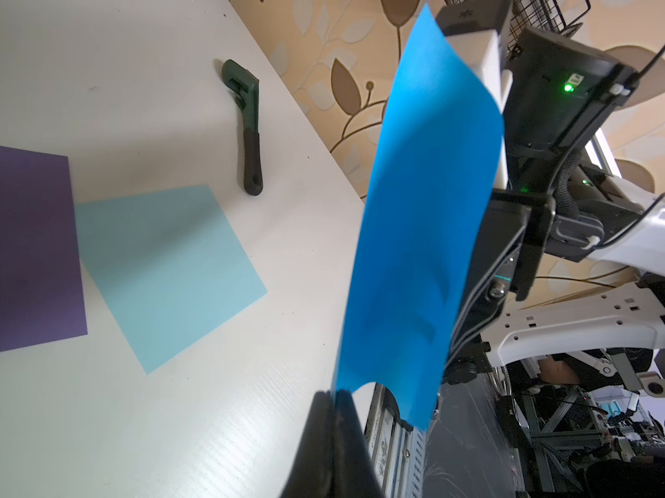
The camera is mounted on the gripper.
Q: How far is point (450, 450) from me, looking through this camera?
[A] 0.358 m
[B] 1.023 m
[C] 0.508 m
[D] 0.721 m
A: [C]
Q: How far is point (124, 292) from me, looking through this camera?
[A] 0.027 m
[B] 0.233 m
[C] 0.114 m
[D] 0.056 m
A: [B]
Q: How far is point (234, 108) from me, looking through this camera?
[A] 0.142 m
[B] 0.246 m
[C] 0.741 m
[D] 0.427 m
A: [D]
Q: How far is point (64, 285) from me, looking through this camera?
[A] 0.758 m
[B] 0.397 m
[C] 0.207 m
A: [C]
